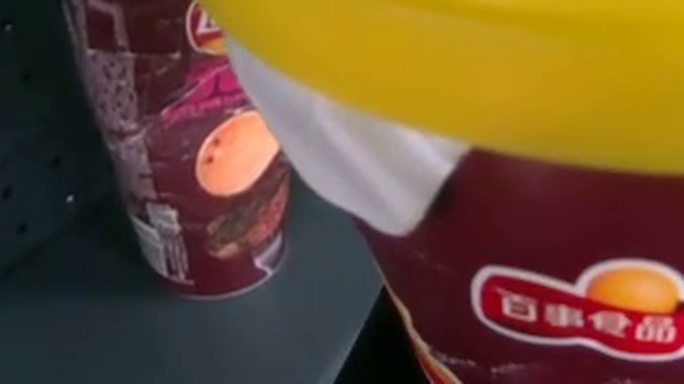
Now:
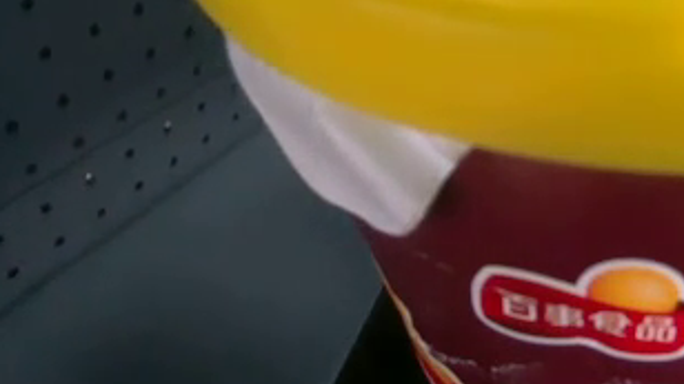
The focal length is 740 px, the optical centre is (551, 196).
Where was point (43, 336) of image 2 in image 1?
[3, 331]
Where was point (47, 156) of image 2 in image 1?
[8, 136]
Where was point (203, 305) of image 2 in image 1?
[178, 298]
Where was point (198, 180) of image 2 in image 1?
hidden
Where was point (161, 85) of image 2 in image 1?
hidden
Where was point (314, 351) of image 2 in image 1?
[298, 348]
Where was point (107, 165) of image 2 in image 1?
[74, 147]
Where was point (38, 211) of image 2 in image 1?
out of view
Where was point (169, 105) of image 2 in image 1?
hidden
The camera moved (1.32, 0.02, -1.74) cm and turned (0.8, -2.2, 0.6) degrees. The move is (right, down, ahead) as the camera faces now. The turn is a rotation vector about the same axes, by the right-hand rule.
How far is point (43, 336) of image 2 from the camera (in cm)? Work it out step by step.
In image 1: (3, 331)
Lens distortion: too large to triangulate
Depth by eye ~ 32.3 cm
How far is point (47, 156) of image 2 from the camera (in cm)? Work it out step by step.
In image 1: (8, 136)
Lens distortion: too large to triangulate
Depth by eye ~ 32.9 cm
